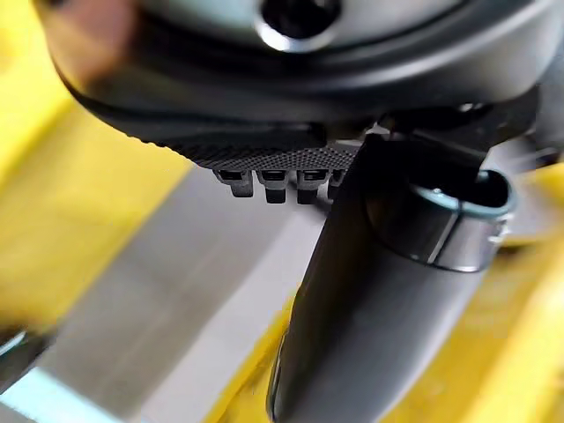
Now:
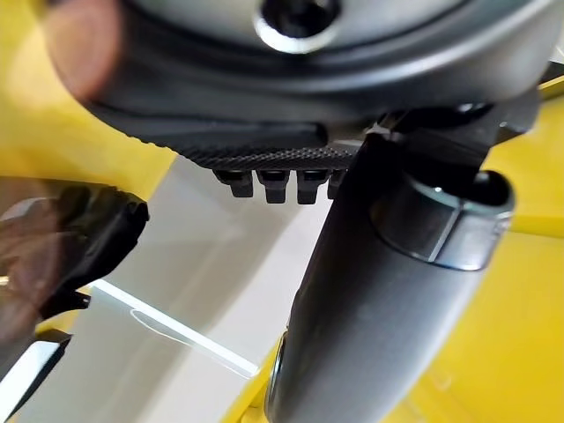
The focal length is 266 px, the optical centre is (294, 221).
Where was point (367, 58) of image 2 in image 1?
on the gripper
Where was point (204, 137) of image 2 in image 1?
on the gripper
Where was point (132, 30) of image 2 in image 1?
on the gripper
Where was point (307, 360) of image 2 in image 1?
on the gripper
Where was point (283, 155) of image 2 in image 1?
on the gripper
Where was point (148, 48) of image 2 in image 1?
on the gripper
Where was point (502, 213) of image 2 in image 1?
on the gripper
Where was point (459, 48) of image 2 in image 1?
on the gripper
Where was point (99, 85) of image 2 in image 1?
on the gripper
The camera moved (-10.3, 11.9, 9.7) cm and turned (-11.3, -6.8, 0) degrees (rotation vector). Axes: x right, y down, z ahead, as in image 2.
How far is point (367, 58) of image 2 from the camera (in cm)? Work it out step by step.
In image 1: it moves with the camera, so can't triangulate
Depth ≈ 4.3 cm
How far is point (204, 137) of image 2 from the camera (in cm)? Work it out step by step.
In image 1: it moves with the camera, so can't triangulate
Depth ≈ 6.4 cm
